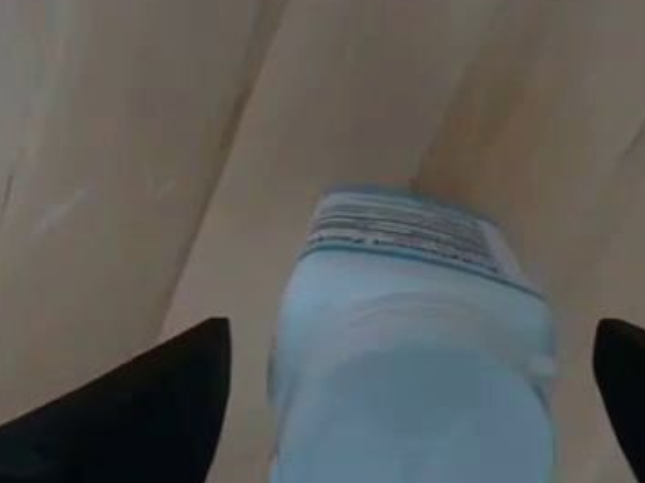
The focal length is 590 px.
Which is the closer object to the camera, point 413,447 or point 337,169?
point 413,447

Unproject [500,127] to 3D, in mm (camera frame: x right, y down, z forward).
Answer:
(46, -29, 146)

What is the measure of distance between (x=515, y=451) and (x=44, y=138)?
0.138m

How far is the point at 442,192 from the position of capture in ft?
0.502

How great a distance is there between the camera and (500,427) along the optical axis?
0.260 ft

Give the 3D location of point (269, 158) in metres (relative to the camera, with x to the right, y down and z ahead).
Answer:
(-0.014, -0.022, 0.154)

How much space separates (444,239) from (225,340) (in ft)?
0.156

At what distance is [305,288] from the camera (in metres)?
0.101

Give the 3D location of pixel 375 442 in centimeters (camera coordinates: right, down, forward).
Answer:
(0.8, 2.8, 8.2)

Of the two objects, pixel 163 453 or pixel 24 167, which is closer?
pixel 163 453

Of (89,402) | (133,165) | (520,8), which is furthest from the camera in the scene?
(133,165)

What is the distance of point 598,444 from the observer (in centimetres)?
17.4

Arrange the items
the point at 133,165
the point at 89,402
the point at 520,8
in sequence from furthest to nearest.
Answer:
1. the point at 133,165
2. the point at 520,8
3. the point at 89,402

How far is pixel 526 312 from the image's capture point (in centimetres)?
9.6

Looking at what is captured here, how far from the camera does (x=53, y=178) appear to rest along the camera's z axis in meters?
0.161

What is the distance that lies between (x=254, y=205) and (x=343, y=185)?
0.024 meters

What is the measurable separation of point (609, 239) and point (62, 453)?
141mm

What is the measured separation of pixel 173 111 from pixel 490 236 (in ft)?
0.280

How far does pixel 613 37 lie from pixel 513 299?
0.268ft

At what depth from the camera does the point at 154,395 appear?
7.6 centimetres

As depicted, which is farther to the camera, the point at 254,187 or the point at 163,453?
the point at 254,187

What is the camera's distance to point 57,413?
7.0cm

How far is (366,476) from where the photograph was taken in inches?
3.28
